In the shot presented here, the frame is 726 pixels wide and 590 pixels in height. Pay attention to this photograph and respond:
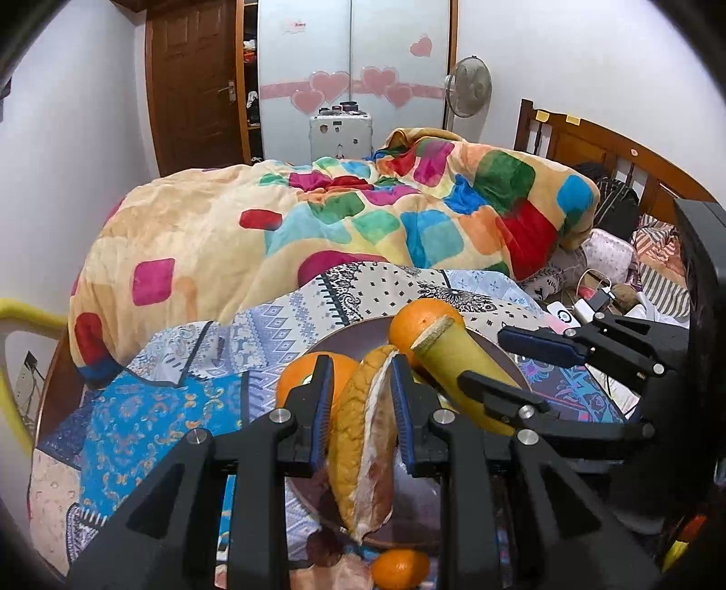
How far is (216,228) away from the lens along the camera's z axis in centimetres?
44.5

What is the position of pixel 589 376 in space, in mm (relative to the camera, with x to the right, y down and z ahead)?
(226, 84, 202)

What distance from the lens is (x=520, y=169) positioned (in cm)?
51.1

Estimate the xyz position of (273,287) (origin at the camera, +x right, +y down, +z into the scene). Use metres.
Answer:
(-0.121, -0.007, 0.362)

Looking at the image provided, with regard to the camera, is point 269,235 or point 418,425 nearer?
point 418,425

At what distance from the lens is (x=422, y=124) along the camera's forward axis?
177.5 centimetres

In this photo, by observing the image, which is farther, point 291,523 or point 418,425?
point 291,523

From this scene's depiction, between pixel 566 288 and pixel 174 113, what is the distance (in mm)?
2776

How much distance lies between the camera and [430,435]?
0.074 meters

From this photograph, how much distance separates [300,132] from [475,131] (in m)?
1.199

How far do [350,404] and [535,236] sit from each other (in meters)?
0.531

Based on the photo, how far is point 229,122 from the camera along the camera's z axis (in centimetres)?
181.1

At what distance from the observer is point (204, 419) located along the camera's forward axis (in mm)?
183

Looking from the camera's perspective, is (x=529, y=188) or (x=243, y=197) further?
(x=243, y=197)

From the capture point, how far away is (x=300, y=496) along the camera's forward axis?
0.130m

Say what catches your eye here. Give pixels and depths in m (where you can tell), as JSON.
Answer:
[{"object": "pomelo wedge", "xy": [363, 445], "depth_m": 0.115}, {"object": "cream quilt", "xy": [318, 218]}]

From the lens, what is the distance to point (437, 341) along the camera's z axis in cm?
16.3

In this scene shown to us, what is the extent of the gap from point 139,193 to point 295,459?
2.447 feet
